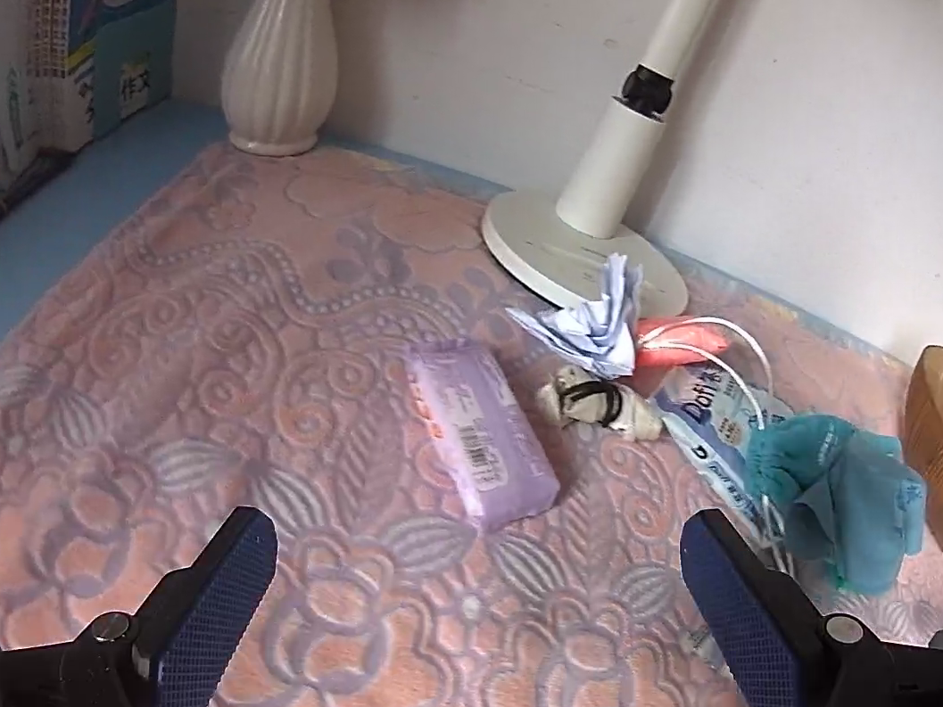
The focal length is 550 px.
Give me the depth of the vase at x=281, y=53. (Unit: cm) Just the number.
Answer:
32.2
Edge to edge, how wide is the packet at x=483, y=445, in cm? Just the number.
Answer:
4.2
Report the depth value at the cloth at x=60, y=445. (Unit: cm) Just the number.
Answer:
17.1
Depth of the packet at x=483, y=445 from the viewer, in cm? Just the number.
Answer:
21.9
